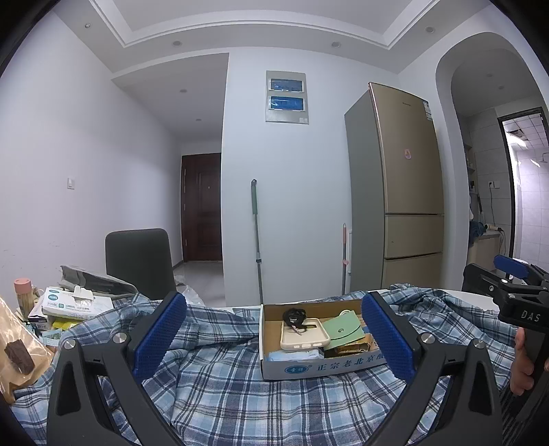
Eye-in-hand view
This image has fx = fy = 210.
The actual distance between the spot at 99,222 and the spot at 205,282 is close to 1.75 m.
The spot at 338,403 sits 0.19 m from the camera.
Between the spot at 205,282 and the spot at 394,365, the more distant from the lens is the spot at 205,282.
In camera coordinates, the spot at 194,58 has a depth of 1.34 m.
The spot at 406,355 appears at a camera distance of 0.06 m.
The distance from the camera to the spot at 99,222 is 1.49 m.
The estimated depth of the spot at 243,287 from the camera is 1.48 m.
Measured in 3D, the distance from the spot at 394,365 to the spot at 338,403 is 0.20 m.
